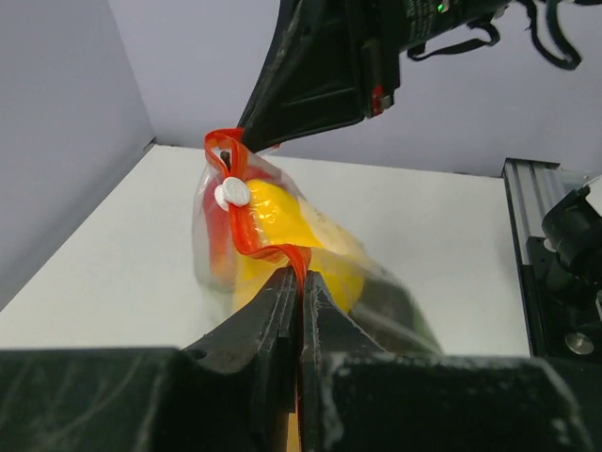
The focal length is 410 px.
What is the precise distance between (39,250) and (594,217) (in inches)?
30.33

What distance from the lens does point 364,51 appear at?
22.9cm

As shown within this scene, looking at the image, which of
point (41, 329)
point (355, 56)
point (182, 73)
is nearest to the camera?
point (355, 56)

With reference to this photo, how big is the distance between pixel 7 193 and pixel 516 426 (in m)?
0.731

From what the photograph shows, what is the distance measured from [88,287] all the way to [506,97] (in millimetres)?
723

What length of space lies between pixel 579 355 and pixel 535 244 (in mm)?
174

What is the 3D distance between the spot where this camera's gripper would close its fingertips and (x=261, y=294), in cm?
3.8

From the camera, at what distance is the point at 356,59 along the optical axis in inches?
9.18

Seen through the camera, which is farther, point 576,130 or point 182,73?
point 182,73

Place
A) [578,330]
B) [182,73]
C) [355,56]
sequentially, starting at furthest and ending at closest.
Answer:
[182,73] → [578,330] → [355,56]

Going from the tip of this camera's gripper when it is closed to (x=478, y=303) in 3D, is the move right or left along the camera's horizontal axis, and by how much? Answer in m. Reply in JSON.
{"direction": "right", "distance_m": 0.235}

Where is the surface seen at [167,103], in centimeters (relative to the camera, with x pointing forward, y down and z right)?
(85.0, -25.3, -27.4)

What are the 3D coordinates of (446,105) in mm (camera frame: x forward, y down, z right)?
(705, -210, 254)

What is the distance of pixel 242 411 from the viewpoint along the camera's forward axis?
1.99 inches

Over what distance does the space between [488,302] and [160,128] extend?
0.736 meters

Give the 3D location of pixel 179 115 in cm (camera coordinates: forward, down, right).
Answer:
(86.3, -23.1, -25.4)

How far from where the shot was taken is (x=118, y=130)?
2.641 ft

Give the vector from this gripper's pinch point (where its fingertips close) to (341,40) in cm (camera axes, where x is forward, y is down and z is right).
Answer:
(7.8, -12.2, 2.2)

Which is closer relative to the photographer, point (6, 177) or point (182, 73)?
point (6, 177)

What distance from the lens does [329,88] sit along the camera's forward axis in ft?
0.810

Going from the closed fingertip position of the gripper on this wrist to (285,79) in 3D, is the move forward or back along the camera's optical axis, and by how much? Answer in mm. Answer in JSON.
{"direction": "forward", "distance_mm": 88}

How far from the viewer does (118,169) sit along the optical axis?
0.813 metres

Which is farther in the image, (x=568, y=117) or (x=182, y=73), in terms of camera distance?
(x=182, y=73)

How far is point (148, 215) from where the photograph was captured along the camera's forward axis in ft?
2.318

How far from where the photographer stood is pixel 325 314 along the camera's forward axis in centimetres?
9.6

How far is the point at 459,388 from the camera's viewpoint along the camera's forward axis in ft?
0.101

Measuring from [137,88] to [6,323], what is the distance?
1.654 feet
